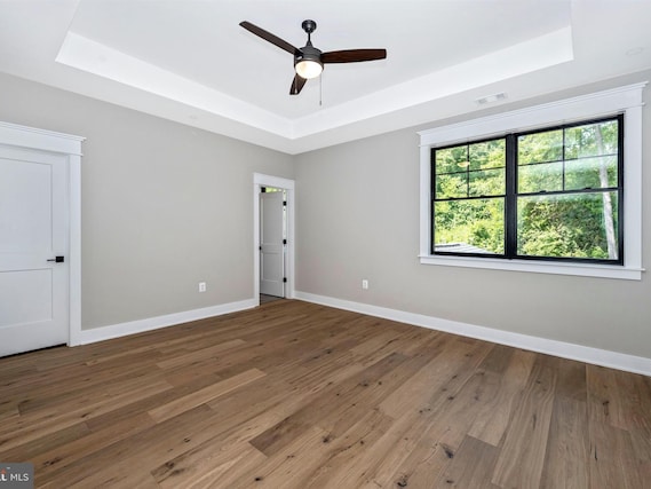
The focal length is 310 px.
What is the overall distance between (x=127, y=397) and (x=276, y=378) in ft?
3.67

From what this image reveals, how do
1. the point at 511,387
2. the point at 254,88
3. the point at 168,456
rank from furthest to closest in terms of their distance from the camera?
1. the point at 254,88
2. the point at 511,387
3. the point at 168,456

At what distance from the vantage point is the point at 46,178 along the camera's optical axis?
124 inches

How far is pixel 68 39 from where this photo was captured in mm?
2698

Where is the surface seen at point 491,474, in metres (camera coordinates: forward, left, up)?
(1.62, -0.86, -1.19)

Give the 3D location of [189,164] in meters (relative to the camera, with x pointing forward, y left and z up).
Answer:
(4.21, 1.88, 1.10)

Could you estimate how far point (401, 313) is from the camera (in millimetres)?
4348

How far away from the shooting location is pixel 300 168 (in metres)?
5.63

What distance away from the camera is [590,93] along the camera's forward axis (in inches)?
118

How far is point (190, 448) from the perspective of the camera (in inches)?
69.4

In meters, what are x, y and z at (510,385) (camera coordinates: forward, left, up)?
(2.59, -1.54, -1.17)

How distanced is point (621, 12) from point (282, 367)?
3.64m

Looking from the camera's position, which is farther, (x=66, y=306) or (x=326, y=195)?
(x=326, y=195)

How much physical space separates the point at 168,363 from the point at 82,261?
157cm

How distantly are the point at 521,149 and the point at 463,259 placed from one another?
4.49 ft

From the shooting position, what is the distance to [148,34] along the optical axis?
2.74 meters

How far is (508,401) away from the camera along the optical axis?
2.34m

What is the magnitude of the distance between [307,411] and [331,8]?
121 inches

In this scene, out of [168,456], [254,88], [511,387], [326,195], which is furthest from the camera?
[326,195]

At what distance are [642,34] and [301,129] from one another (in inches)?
143

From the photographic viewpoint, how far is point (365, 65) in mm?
3254

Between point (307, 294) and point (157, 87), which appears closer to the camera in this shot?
point (157, 87)
